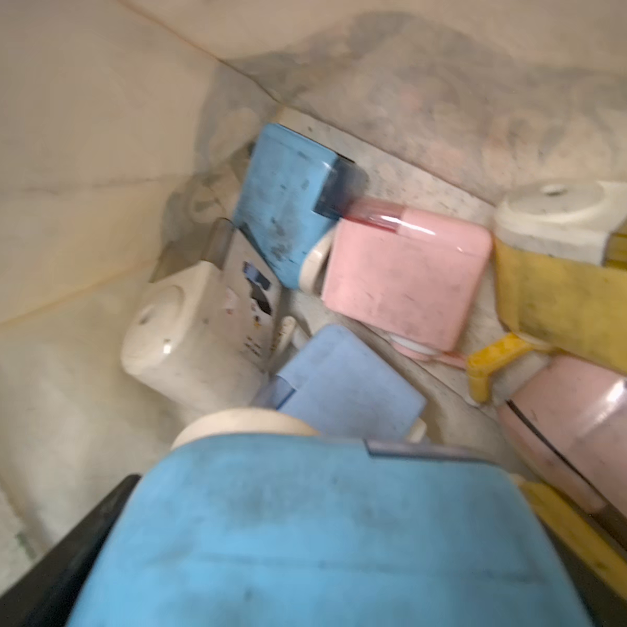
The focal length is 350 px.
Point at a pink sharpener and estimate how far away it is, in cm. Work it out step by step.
Location: (408, 257)
Edges: (328, 263), (473, 297)
Size in the image = sqrt((473 - 328)^2 + (297 - 263)^2) = 149 px
Real size ≈ 7.6 cm
Distance from the camera = focal length * real size / size in the image = 350 * 7.6 / 149 = 17.9 cm
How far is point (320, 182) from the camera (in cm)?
19.0
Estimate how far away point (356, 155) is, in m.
0.217
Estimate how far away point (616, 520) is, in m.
0.147
